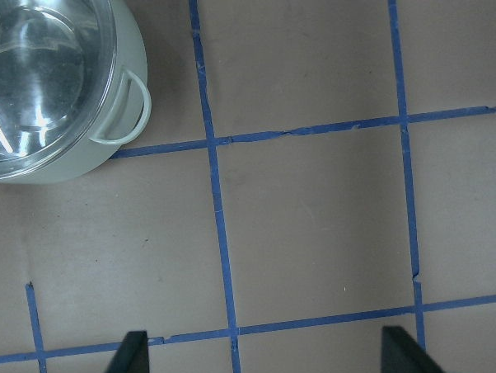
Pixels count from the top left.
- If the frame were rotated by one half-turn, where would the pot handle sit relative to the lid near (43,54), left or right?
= left
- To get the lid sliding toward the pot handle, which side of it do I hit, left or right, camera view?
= left
